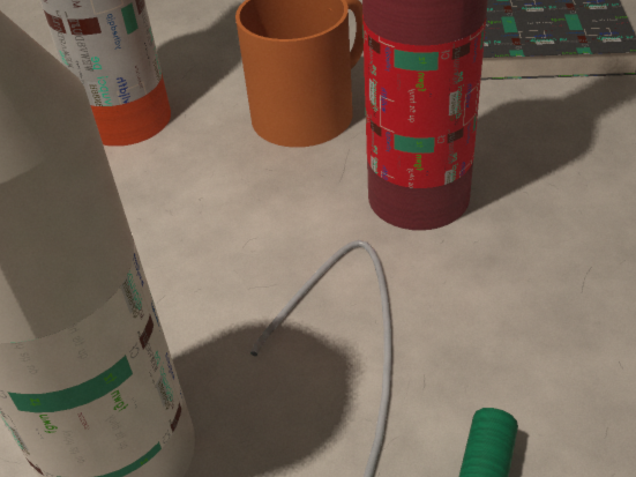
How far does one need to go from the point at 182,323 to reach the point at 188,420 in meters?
0.09

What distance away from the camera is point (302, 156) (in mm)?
647

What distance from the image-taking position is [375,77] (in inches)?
19.99

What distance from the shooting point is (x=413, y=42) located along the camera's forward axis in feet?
1.55

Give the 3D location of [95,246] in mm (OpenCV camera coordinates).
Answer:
(-88, 3, 319)

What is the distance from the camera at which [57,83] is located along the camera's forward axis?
292 millimetres

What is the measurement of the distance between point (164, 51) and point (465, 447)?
505mm

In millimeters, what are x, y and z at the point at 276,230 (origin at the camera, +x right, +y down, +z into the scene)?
(-30, -6, 587)

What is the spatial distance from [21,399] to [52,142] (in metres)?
0.13

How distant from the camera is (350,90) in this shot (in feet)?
2.16

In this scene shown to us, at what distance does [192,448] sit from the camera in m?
0.46

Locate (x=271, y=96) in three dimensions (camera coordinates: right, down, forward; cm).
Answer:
(-3.6, -11.0, 62.7)

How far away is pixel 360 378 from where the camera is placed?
488 mm

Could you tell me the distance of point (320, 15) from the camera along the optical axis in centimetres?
65.9

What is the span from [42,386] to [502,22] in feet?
1.78

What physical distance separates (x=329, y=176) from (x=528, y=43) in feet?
0.74

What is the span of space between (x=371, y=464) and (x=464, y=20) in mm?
259

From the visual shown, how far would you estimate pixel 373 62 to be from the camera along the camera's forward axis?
50.2 centimetres
